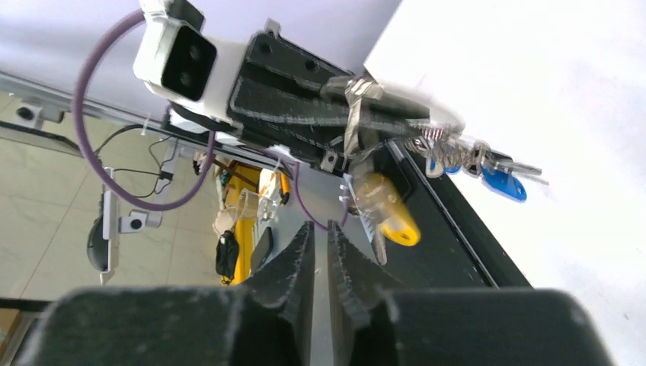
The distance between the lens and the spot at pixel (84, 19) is five hundred eighty-eight millimetres.
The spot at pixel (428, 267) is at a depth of four hundred millimetres.
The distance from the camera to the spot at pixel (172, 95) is two hundred twenty-three millimetres.
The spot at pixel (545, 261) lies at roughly two hundred eighty-eight millimetres from the camera.
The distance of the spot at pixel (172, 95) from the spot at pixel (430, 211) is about three hundred twenty-seven millimetres.
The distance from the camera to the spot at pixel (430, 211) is four hundred twenty-four millimetres.
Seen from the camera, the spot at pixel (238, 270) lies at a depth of two thousand three hundred eighty-seven millimetres.
